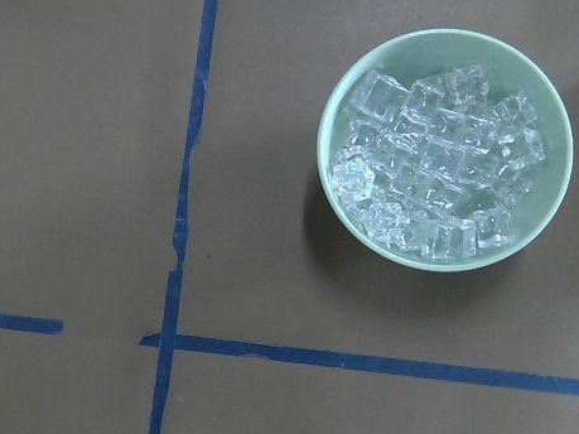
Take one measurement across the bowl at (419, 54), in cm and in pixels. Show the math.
True size ~ 13.7 cm
Edges: (317, 150), (572, 150)
Size in the image = 572 - 317 = 255 px
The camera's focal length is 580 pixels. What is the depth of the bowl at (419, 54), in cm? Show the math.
Distance from the camera = focal length * true size / size in the image = 580 * 13.7 / 255 = 31.2 cm
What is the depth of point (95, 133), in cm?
40.4
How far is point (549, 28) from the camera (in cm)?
37.8
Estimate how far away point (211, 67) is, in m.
0.401
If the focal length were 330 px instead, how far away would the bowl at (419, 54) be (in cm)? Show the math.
Distance from the camera = focal length * true size / size in the image = 330 * 13.7 / 255 = 17.7 cm
